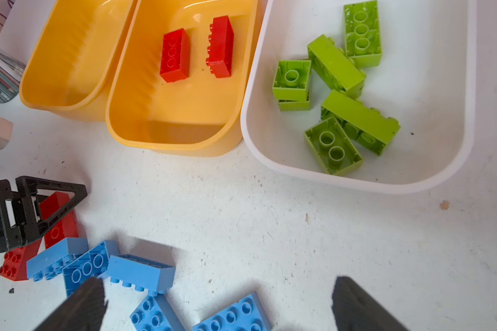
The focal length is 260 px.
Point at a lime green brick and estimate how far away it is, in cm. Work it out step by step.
Position in the image: (338, 71)
Opposite edges: (311, 43), (360, 93)
Size in pixels = √((360 - 311)² + (93 - 43)²) = 70 px
True size ≈ 6.8 cm
Depth = focal length × true size / size in pixels = 260 × 6.8 / 70 = 25.3 cm
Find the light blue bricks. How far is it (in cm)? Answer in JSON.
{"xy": [230, 330], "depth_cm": 22.8}
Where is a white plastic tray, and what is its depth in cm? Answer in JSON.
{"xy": [424, 30], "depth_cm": 26.6}
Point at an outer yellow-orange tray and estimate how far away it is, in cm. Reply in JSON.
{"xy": [82, 30], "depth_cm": 45.6}
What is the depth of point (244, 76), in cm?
24.9
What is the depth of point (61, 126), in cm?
42.0
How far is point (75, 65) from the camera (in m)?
0.447
